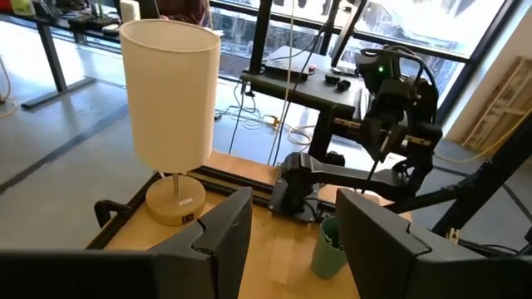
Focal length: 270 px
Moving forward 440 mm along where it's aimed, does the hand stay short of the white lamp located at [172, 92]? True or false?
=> false
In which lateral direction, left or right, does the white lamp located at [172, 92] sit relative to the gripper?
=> Left for the white lamp located at [172, 92].
